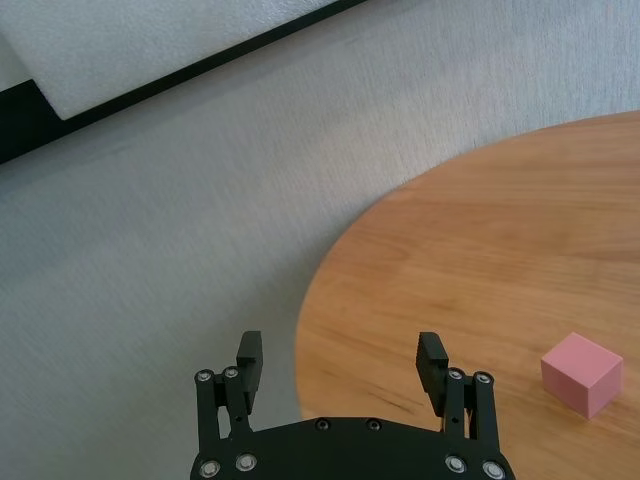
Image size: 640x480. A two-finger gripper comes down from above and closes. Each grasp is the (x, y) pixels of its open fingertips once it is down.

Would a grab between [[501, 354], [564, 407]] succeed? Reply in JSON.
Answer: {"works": false, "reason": "finger_hits_object"}

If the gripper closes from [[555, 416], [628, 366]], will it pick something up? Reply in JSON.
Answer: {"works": true}

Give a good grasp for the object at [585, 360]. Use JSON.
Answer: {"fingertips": [[545, 339], [624, 441]]}

